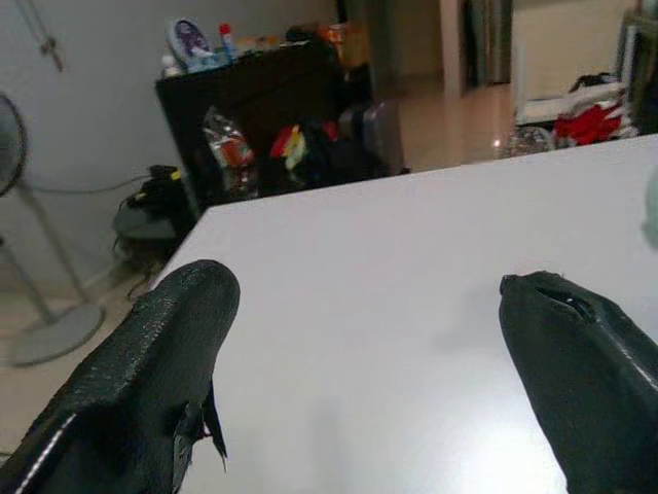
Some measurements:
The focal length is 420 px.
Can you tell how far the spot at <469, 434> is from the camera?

The z-distance from the camera to the spot at <469, 434> is 227 millimetres.

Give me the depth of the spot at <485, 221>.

The spot at <485, 221> has a depth from the camera of 404 millimetres.

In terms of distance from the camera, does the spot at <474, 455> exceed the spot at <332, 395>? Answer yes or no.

no

